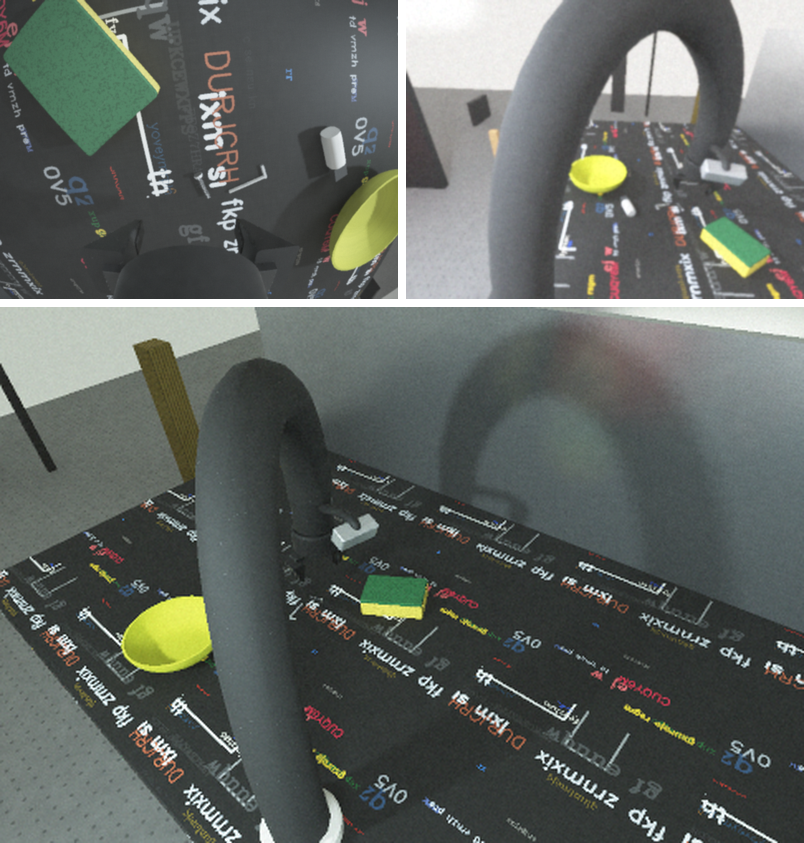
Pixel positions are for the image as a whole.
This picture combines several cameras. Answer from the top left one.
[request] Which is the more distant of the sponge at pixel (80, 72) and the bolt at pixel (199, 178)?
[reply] the bolt
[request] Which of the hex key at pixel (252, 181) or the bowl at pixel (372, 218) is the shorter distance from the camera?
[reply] the hex key
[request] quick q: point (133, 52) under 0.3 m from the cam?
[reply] yes
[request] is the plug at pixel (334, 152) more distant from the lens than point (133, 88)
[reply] yes
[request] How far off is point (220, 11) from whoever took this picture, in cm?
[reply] 14.3 cm
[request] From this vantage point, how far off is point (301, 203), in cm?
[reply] 22.0 cm
